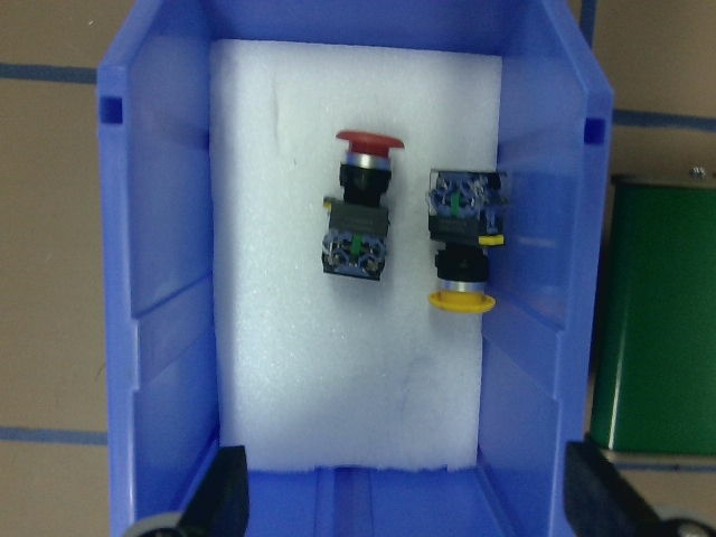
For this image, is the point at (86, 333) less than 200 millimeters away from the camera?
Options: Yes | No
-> No
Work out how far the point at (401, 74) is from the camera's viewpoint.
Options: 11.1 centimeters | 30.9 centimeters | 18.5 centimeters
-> 30.9 centimeters
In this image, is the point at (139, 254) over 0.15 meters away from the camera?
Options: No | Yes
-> Yes
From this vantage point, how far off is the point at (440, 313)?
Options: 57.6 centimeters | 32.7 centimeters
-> 32.7 centimeters
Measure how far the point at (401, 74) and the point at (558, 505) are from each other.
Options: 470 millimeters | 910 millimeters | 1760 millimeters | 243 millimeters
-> 243 millimeters
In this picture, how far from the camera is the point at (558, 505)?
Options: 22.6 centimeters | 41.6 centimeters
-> 22.6 centimeters
